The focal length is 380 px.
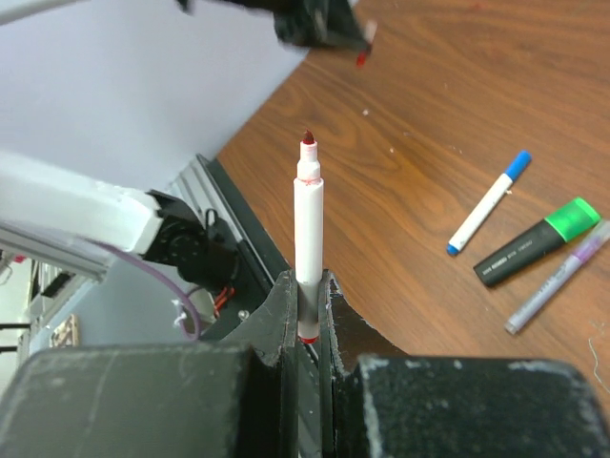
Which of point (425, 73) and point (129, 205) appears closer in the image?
point (129, 205)

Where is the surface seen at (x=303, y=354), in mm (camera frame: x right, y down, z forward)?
(-10, 134, 419)

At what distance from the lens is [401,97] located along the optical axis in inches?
19.53

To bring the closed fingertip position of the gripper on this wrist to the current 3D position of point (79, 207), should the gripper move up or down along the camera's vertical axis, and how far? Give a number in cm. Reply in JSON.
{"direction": "up", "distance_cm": 4.4}

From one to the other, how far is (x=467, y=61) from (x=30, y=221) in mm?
507

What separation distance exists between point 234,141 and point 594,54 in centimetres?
52.6

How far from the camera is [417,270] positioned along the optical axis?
38.5 centimetres

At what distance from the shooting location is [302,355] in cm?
41.9

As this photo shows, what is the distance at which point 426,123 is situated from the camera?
0.46 metres

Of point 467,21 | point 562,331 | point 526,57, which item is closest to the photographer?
point 562,331

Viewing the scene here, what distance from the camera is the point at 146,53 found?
585 millimetres

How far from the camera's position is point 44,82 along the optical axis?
1.792 ft

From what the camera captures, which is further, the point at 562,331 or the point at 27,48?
the point at 27,48

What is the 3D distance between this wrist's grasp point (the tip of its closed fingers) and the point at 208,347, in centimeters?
11.6

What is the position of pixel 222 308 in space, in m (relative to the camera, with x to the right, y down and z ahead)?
(-0.122, 0.100, 0.507)

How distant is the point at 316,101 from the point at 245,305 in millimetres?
337

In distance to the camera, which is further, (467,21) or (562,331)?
(467,21)

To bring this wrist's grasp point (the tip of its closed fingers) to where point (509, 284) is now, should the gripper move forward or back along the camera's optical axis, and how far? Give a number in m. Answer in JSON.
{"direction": "forward", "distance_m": 0.182}

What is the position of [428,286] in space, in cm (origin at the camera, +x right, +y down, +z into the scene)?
(11.5, 5.2, 37.2)

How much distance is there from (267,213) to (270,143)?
0.14m

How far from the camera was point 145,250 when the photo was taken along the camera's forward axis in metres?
0.41

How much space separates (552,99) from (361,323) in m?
0.40

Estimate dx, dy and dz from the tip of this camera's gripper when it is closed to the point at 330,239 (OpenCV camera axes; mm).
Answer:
(23, -13, 317)

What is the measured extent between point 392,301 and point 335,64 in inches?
16.31

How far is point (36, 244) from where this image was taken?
2.143 feet

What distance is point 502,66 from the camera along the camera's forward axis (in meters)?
0.43

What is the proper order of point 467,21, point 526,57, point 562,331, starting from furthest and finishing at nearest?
point 467,21 → point 526,57 → point 562,331
